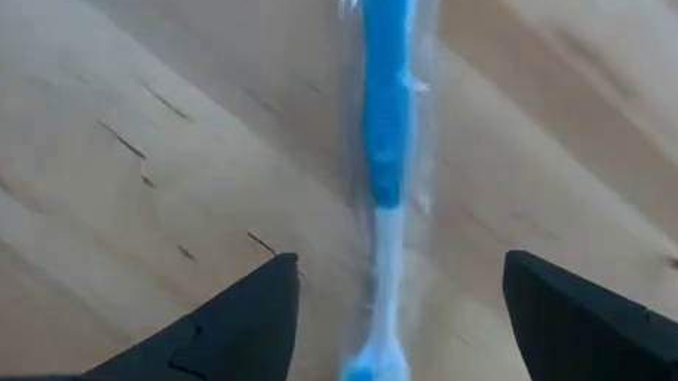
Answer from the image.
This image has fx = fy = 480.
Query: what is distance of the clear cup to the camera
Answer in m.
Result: I can't tell, because I don't see any clear cup.
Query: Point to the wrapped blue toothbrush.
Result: (384, 128)
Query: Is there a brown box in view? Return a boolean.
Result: False
